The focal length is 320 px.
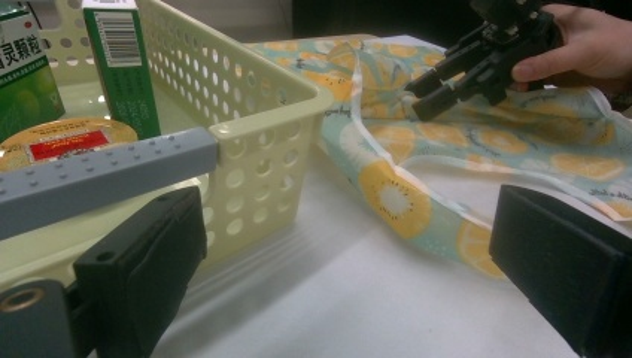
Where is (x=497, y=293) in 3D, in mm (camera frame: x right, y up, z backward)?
(98, -62, -175)

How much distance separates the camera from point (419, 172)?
25.5 centimetres

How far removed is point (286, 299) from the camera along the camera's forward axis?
0.517 ft

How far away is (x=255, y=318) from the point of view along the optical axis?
14.7cm

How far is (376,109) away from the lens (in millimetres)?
319

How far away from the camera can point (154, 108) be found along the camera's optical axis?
0.226 meters

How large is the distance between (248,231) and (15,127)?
0.181 meters

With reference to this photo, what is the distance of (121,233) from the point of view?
66 mm

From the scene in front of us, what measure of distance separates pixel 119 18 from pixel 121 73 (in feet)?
0.107

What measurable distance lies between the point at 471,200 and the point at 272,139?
6.60 inches

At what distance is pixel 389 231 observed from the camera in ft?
0.664

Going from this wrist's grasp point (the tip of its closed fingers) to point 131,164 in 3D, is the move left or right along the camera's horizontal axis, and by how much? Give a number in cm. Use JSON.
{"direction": "left", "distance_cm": 6.2}

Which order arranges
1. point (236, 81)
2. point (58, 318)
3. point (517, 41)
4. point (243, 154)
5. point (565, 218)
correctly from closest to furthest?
1. point (58, 318)
2. point (565, 218)
3. point (243, 154)
4. point (236, 81)
5. point (517, 41)

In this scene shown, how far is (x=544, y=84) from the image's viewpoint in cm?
32.0

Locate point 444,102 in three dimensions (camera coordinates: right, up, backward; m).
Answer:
(0.124, 0.075, -0.312)

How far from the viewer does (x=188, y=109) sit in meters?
0.275

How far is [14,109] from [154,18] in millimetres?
129

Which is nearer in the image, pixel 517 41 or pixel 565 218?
pixel 565 218

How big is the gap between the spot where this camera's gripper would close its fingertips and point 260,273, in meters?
0.077

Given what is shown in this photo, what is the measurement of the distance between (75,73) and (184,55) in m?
0.134

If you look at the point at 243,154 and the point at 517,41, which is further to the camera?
the point at 517,41

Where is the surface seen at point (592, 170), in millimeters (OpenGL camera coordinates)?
(241, 7, -280)

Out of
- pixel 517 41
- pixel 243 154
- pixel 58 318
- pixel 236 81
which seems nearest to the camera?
pixel 58 318

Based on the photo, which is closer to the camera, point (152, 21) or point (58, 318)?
point (58, 318)

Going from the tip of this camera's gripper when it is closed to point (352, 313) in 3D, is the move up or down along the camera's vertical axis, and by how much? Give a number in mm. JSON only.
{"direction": "down", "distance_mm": 57}

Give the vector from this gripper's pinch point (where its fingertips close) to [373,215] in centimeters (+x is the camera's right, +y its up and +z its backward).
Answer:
(2.8, -1.6, -9.9)
